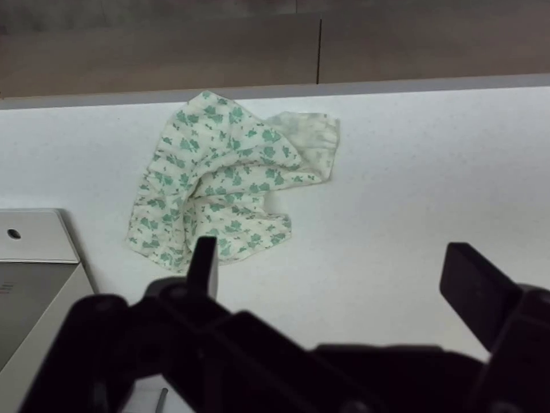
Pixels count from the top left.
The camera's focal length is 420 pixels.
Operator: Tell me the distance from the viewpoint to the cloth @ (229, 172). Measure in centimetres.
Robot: 53.9 centimetres
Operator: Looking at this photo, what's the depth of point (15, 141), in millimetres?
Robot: 556 millimetres
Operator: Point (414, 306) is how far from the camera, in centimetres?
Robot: 66.4 centimetres
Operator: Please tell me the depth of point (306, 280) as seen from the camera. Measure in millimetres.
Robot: 653 millimetres
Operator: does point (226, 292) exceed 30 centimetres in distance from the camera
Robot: yes
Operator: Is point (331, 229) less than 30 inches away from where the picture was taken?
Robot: yes
